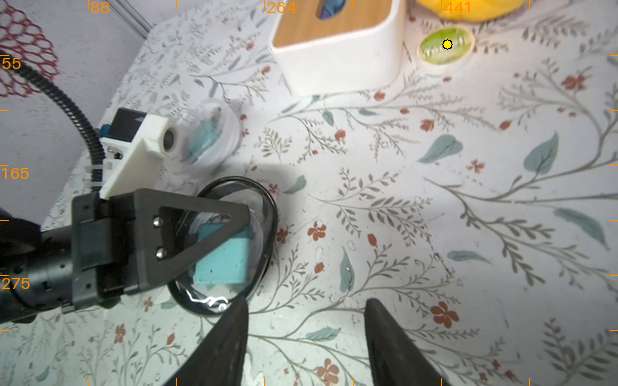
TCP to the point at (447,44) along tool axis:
17.0 centimetres
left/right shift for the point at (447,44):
right by 12.7 centimetres
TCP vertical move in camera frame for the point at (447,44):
up
